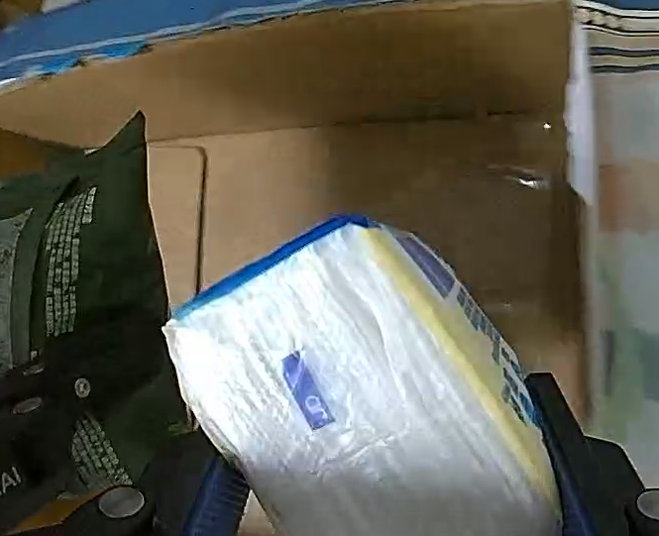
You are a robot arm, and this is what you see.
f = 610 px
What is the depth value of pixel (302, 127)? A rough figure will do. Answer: About 0.31 meters
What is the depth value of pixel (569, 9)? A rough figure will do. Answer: About 0.16 meters
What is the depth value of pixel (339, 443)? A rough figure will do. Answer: About 0.09 meters
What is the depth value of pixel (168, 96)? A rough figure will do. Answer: About 0.28 meters
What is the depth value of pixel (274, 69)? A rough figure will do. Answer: About 0.24 meters
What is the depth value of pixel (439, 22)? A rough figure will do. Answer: About 0.19 meters
